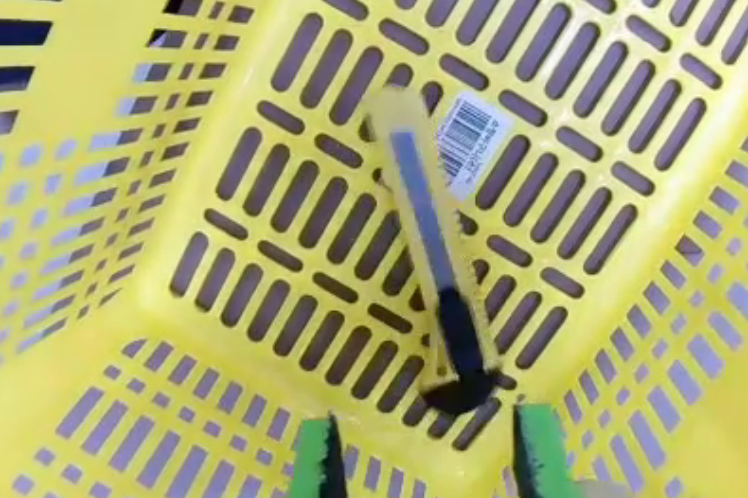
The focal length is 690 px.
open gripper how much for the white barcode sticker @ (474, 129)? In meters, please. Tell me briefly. Roughly 0.024 m.
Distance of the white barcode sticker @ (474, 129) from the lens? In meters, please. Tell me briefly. 0.268 m or so.
